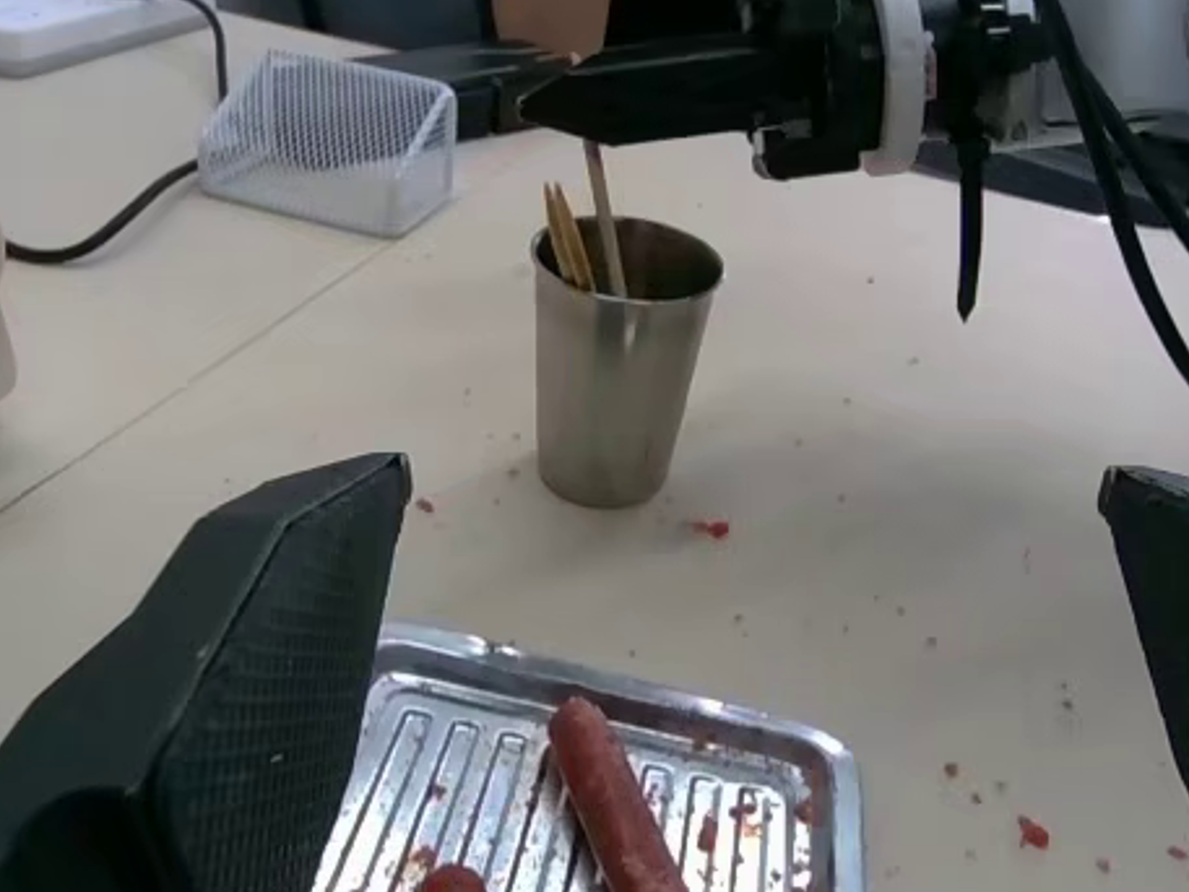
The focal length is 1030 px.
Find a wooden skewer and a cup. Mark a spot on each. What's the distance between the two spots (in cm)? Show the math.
Wooden skewer: at (607, 232), depth ~ 30.8 cm
Cup: at (615, 365), depth ~ 30.9 cm
Offset across the image ~ 4.0 cm
Depth offset = 30.9 - 30.8 = 0.1 cm
Straight-line distance = sqrt(offset across the image**2 + depth offset**2) = sqrt(4.0**2 + 0.1**2) = 4.0 cm
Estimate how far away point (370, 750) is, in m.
0.243
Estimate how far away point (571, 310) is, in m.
0.303
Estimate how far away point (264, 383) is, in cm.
37.8
